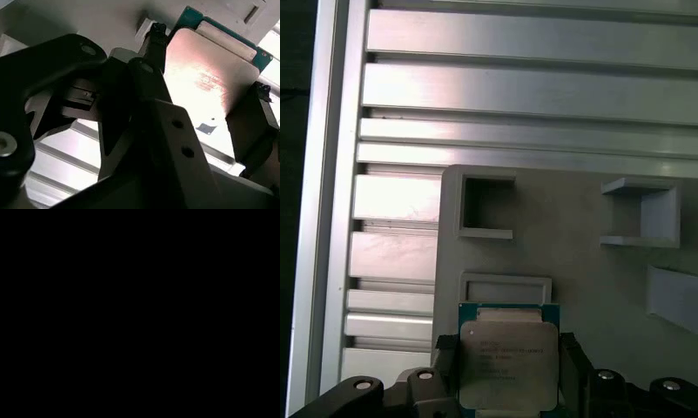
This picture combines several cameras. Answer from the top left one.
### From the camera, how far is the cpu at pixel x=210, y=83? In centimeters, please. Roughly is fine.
Around 14 cm.

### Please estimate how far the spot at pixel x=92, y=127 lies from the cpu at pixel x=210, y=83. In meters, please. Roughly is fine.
Around 0.16 m.

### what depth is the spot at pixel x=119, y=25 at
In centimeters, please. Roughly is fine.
Somewhere near 22 cm.

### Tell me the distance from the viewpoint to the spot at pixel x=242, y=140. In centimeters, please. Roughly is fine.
About 13 cm from the camera.

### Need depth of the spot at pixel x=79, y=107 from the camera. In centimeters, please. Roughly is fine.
It's 11 cm away.

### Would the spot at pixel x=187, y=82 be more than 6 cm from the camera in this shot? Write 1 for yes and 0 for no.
1

